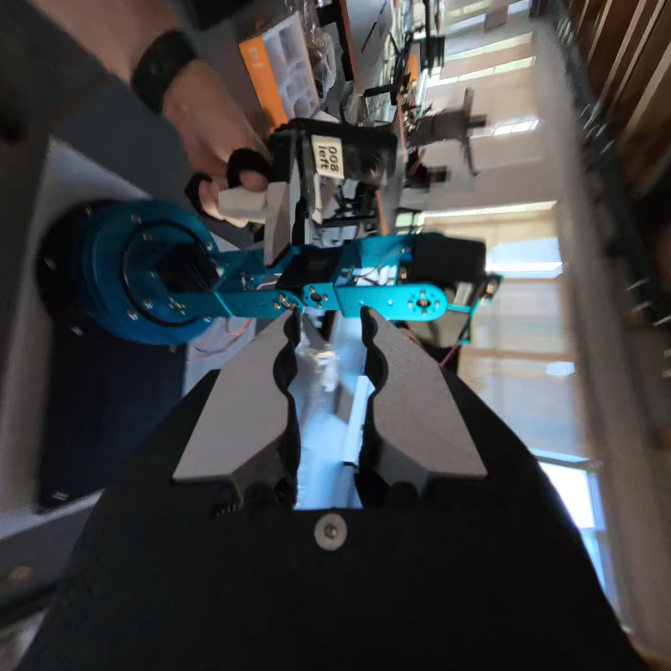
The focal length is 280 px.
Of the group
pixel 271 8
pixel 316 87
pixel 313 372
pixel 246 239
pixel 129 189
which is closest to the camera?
pixel 129 189

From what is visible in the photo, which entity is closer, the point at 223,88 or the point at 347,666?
the point at 347,666

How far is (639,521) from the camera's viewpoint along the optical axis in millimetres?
2386

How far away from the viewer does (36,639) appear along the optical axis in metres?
0.043

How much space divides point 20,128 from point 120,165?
7.0 centimetres

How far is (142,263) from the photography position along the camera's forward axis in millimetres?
219

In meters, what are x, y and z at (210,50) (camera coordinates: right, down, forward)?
(-0.345, -0.788, 0.779)

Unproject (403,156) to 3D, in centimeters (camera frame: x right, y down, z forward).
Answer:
(80.3, -212.7, 334.3)

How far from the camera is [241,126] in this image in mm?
234

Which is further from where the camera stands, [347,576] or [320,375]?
[320,375]

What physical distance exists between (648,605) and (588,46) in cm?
737.6

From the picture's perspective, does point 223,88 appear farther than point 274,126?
No

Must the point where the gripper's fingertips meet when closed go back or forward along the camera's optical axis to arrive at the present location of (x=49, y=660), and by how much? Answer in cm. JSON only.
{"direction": "back", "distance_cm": 11.3}

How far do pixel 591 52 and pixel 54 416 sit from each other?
7.260 meters

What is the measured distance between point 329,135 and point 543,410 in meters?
3.910

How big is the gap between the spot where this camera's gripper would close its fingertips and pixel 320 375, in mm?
597

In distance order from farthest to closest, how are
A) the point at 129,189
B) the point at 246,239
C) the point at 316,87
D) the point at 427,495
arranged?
the point at 316,87
the point at 246,239
the point at 129,189
the point at 427,495

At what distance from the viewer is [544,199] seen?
13.860 feet

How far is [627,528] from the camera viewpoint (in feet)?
7.868

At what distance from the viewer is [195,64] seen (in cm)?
23.2

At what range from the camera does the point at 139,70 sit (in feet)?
0.734

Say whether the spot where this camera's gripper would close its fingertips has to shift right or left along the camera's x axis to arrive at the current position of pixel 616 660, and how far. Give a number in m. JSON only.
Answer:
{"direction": "right", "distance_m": 0.041}

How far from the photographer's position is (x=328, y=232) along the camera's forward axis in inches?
128.82

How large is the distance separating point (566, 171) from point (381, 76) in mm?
3416

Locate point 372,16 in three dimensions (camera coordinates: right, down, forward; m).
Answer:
(0.247, -2.118, 1.870)

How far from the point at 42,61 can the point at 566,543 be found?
1645mm

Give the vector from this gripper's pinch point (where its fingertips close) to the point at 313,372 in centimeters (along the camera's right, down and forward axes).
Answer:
(-5.4, 10.6, 55.6)
